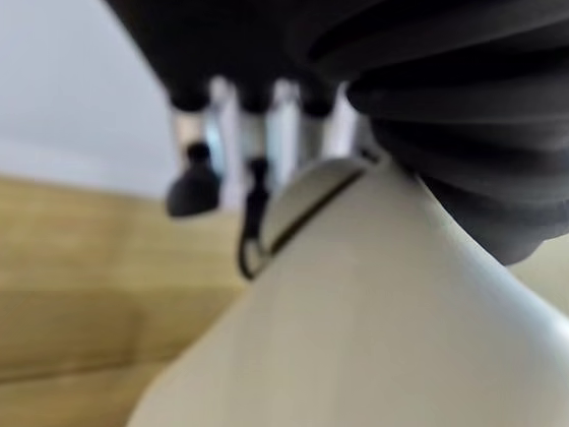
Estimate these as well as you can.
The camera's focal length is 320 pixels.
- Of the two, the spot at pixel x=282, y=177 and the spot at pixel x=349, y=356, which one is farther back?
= spot at pixel x=282, y=177
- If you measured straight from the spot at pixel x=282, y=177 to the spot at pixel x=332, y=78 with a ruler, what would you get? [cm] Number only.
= 6.5
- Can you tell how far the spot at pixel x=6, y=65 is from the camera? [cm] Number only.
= 17.6
